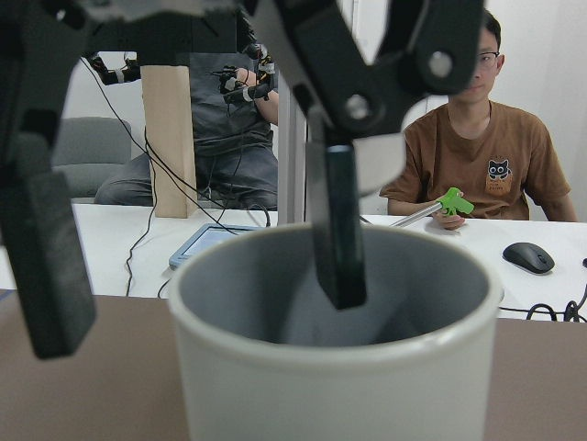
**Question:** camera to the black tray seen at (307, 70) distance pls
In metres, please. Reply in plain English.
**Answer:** I don't see a black tray.

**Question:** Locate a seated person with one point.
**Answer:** (477, 155)

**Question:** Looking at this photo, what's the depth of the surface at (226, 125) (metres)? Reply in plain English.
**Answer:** The depth at the surface at (226, 125) is 1.48 meters.

